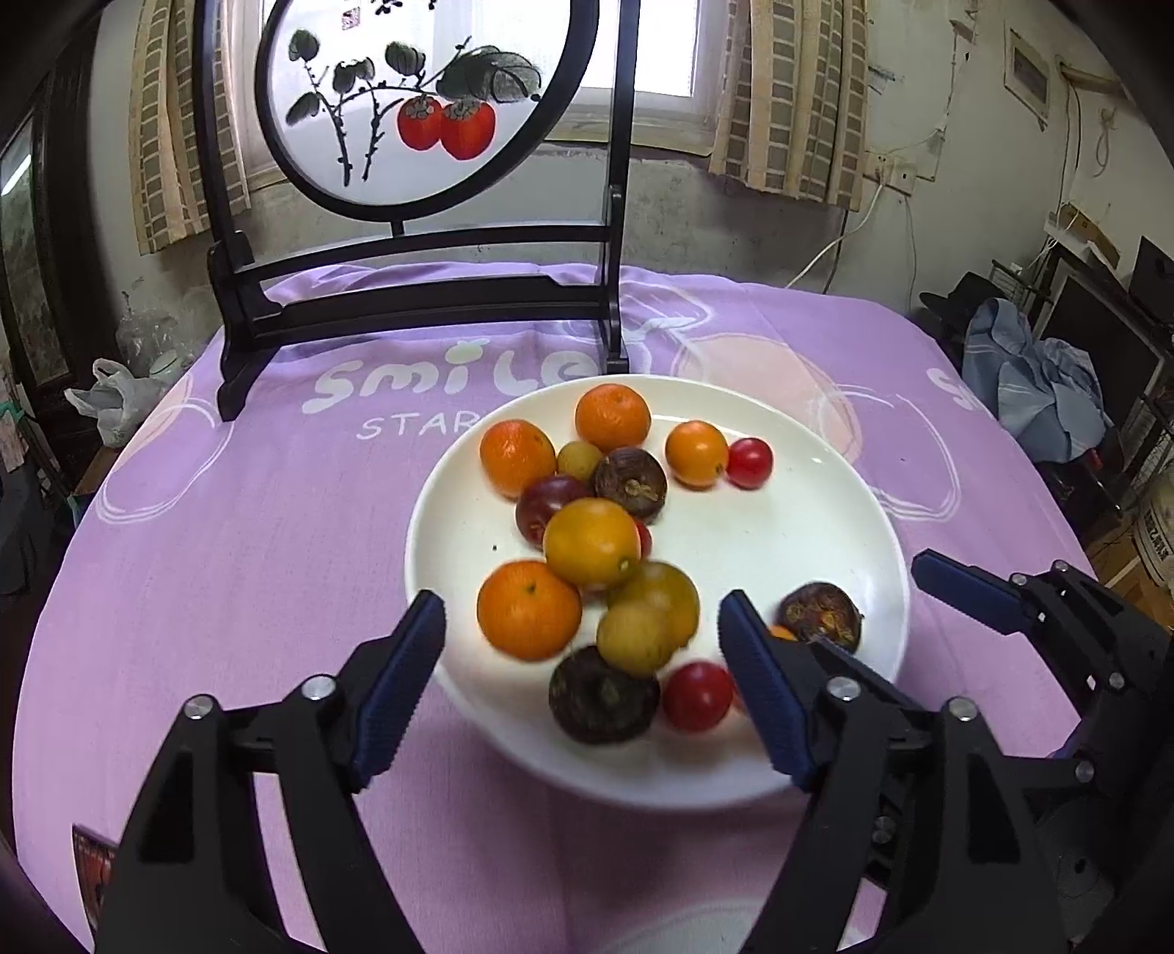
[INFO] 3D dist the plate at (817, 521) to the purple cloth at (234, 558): 0.36 metres
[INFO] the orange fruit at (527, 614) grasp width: 0.04 metres
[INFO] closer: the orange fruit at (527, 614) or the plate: the orange fruit
